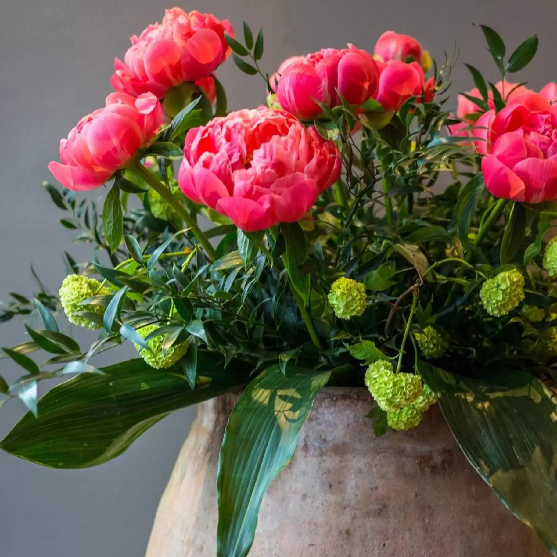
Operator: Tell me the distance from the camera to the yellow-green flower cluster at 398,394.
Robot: 637 millimeters.
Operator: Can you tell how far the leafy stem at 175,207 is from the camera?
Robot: I'd estimate 696 millimeters.
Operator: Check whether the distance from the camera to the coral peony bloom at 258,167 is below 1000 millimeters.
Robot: yes
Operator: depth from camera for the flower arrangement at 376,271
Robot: Roughly 680 millimeters.
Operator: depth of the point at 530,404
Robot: Depth: 709 millimeters.
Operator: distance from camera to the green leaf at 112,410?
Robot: It's about 731 millimeters away.
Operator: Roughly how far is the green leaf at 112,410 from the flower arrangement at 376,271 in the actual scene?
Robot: 232 millimeters or so.
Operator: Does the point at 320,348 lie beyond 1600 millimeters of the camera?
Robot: no
